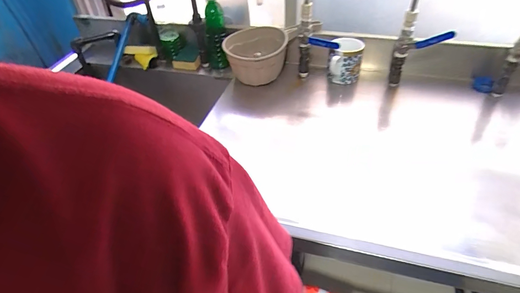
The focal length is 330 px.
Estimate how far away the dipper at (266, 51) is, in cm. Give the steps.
Opposite edges: (226, 36), (299, 36)
Actual size: about 20.5 cm
Apparent size = 299 - 226 = 73 px
Depth = focal length * actual size / apparent size = 330 * 20.5 / 73 = 92.7 cm
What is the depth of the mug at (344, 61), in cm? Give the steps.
Opposite edges: (345, 37), (345, 85)
Actual size: about 13.0 cm
Apparent size = 85 - 37 = 48 px
Depth = focal length * actual size / apparent size = 330 * 13.0 / 48 = 89.4 cm
